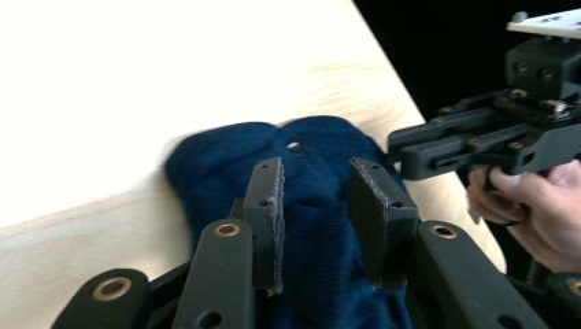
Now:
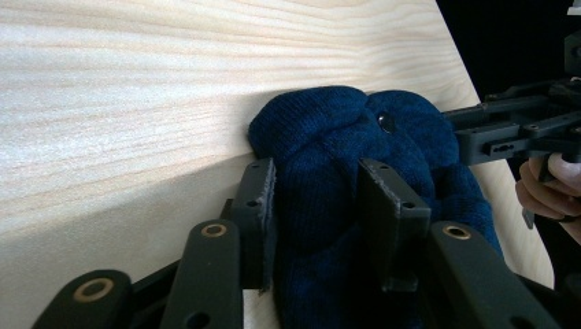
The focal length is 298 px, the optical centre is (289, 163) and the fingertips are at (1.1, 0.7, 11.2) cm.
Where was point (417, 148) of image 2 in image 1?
[325, 165]
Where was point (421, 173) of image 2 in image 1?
[321, 188]
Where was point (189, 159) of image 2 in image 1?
[109, 197]
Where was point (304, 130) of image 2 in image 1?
[203, 165]
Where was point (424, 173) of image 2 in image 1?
[324, 187]
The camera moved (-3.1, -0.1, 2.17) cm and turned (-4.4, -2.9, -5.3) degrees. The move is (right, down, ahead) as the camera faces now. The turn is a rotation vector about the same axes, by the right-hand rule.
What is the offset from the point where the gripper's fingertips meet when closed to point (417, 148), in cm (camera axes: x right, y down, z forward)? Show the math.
In image 1: (325, 165)
Lens distortion: small
Without the rotation = (325, 165) rotated by (4.4, 2.9, 5.3) degrees = (341, 146)
Shift in x = 341 − 417 = -76 px
Pixels from centre = 341 − 289 = 52 px
Depth = (focal length × move right − pixels from centre × move ahead) ÷ shift = (298 × (-3.1) − 52 × 2.17) ÷ (-76) = (-923.8 − 112.84) ÷ (-76) = -1036.64 ÷ (-76) = 13.6 cm
Right of the camera = (x − centre x) × depth ÷ focal length = (417 − 289) × 13.6 ÷ 298 = 5.8 cm
Down from the camera = (y − centre y) × depth ÷ focal length = (148 − 163) × 13.6 ÷ 298 = -0.7 cm
From the fingertips = (right, down, depth) − fingertips = (5.8, -0.7, 13.6) − (1.1, 0.7, 11.2) = (4.7, -1.4, 2.4) cm
Between the fingers? no
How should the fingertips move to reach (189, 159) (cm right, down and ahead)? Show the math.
In image 1: (109, 197)
Lens distortion: small
Without the rotation = (109, 197) rotated by (4.4, 2.9, 5.3) degrees = (128, 158)
Shift in x = 128 − 189 = -61 px
Pixels from centre = 128 − 289 = -161 px
Depth = (focal length × move right − pixels from centre × move ahead) ÷ shift = (298 × (-3.1) − (-161) × 2.17) ÷ (-61) = (-923.8 − (-349.37)) ÷ (-61) = -574.43 ÷ (-61) = 9.4 cm
Right of the camera = (x − centre x) × depth ÷ focal length = (189 − 289) × 9.4 ÷ 298 = -3.2 cm
Down from the camera = (y − centre y) × depth ÷ focal length = (159 − 163) × 9.4 ÷ 298 = -0.1 cm
From the fingertips = (right, down, depth) − fingertips = (-3.2, -0.1, 9.4) − (1.1, 0.7, 11.2) = (-4.3, -0.8, -1.8) cm
Between the fingers? maybe
